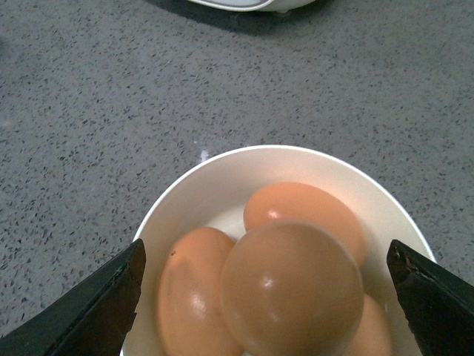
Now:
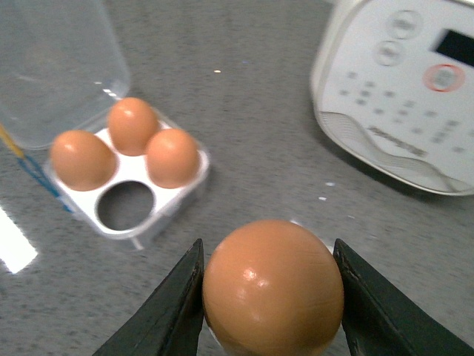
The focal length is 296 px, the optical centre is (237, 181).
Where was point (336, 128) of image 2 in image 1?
out of view
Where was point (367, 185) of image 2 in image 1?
[189, 28]
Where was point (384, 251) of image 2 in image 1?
[200, 87]
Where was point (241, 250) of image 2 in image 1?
moved
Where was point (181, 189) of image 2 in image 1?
out of view
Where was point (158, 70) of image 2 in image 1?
out of view
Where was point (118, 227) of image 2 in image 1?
out of view
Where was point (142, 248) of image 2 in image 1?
out of view
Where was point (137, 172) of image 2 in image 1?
out of view
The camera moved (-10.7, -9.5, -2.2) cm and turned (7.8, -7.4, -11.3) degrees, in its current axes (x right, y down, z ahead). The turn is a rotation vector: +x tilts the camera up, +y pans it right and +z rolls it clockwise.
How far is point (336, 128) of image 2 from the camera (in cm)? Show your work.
Match in image 1: out of view, so can't triangulate
Depth by eye ≈ 25.7 cm
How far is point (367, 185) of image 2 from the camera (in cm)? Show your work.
Match in image 1: (189, 28)
Lens distortion: small
With the camera's turn undone = (189, 28) rotated by (-7.8, 7.4, 11.3) degrees = (254, 74)
Shift in x = 254 − 367 = -113 px
Pixels from centre = 254 − 237 = 17 px
Depth = (focal length × move right − pixels from centre × move ahead) / shift = (296 × (-10.7) − 17 × (-2.2)) / (-113) = (-3167.2 − (-37.4)) / (-113) = -3129.8 / (-113) = 27.7 cm
